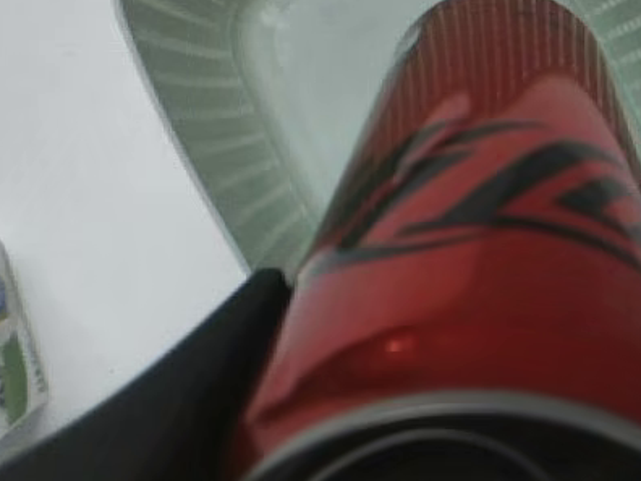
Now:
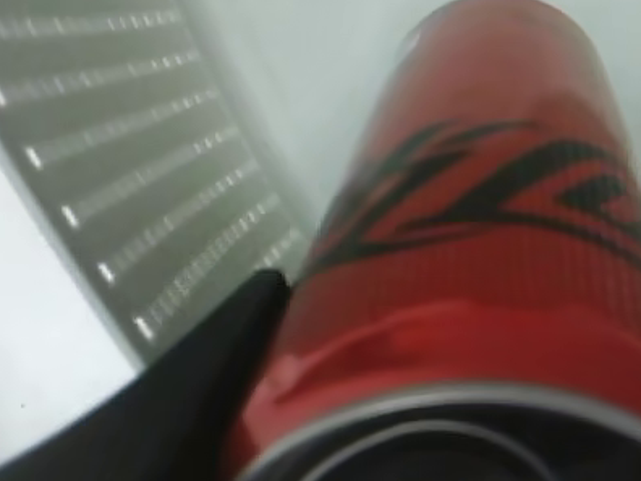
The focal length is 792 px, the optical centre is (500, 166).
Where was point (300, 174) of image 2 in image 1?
[319, 192]
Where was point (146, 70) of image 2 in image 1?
[224, 113]
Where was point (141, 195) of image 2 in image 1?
[232, 185]
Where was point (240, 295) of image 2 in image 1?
on the gripper
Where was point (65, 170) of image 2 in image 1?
[197, 160]
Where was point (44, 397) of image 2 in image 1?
[122, 366]
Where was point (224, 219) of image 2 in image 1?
[274, 213]
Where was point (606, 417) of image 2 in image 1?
moved
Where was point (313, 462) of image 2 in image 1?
on the gripper
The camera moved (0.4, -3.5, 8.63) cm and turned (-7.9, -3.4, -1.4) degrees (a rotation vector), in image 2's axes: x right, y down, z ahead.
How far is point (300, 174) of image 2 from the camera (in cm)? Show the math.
In image 1: (319, 192)
Lens distortion: small
Without the rotation = (319, 192) rotated by (7.9, 3.4, 1.4) degrees = (368, 79)
Parallax in y = 79 − 174 = -95 px
Pixels from centre = 79 − 166 = -87 px
Depth = (focal length × move down − pixels from centre × move ahead) ÷ parallax = (792 × (-3.5) − (-87) × 8.63) ÷ (-95) = (-2772 − (-750.81)) ÷ (-95) = -2021.19 ÷ (-95) = 21.3 cm
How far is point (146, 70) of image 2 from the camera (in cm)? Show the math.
In image 1: (224, 113)
Lens distortion: small
Without the rotation = (224, 113) rotated by (7.9, 3.4, 1.4) degrees = (274, -3)
Parallax in x = 274 − 146 = 128 px
Pixels from centre = 274 − 500 = -226 px
Depth = (focal length × move right − pixels from centre × move ahead) ÷ parallax = (792 × 0.4 − (-226) × 8.63) ÷ 128 = (316.8 − (-1950.38)) ÷ 128 = 2267.18 ÷ 128 = 17.7 cm
